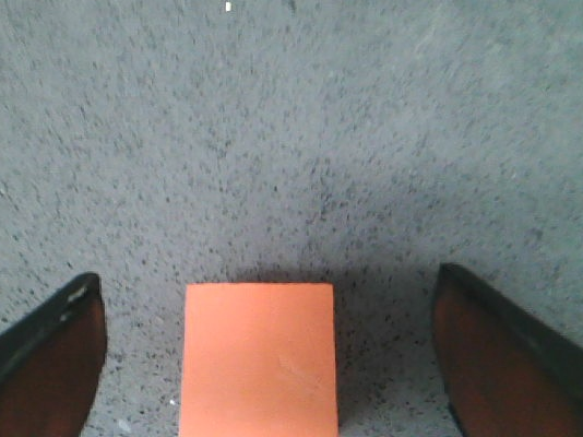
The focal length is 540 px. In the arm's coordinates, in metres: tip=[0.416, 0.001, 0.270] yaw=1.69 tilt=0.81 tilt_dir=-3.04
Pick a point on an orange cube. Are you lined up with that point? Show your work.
Orange cube: pixel (260, 361)
Spot straight below the gripper: (278, 358)
Offset right in the picture ≈ -0.006 m
Offset up in the picture ≈ 0.000 m
Picture right, in the arm's axes = (cos(yaw), sin(yaw)) = (cos(1.69), sin(1.69)) = (-0.119, 0.993)
Picture up, in the arm's axes = (-sin(yaw), cos(yaw)) = (-0.993, -0.119)
Move = offset right * picture right + offset up * picture up = -0.006 * (-0.119, 0.993) + 0.000 * (-0.993, -0.119) = (0.001, -0.006) m
New position = tip + move = (0.416, 0.001) + (0.001, -0.006) = (0.417, -0.005) m
Distance to move = sqrt(0.001^2 + (-0.006)^2) = 0.006 m
Lined up (within 0.02 m)? 0.006 < 0.02, so yes
